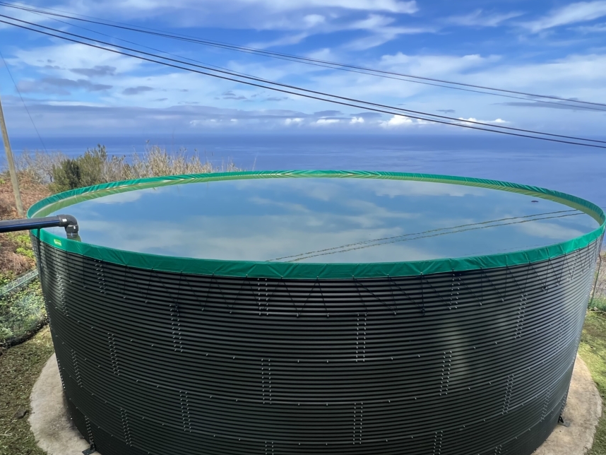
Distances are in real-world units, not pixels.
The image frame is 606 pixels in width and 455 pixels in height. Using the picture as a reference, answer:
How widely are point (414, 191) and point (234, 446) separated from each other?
7.23m

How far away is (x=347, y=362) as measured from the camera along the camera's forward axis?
529cm

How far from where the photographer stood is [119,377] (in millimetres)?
6299

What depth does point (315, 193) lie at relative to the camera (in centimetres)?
1066

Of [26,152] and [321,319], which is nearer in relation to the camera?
[321,319]

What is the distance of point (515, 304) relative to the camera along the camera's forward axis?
5.82 metres

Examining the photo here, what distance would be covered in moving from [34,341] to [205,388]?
297 inches

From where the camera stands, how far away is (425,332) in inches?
211

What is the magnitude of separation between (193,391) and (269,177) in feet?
25.4

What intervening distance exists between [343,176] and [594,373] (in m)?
7.78

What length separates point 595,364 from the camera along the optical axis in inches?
390

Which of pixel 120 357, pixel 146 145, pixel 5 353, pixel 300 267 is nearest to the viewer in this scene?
pixel 300 267

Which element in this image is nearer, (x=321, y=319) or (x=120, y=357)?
(x=321, y=319)

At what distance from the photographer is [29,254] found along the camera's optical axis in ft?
47.8

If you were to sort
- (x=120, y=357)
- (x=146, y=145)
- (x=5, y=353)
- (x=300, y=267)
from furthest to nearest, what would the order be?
(x=146, y=145)
(x=5, y=353)
(x=120, y=357)
(x=300, y=267)

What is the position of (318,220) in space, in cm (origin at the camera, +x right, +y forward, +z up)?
(31, 831, 7)

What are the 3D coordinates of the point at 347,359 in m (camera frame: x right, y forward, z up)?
(0.55, 5.29, -1.60)

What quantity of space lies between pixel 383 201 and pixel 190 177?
539cm

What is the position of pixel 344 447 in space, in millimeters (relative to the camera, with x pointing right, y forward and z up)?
(539, 5549, -2840)

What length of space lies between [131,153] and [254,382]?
64.0 ft

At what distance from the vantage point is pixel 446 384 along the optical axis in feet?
18.4

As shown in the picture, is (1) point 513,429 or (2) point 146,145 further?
(2) point 146,145

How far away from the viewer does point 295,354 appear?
5293mm
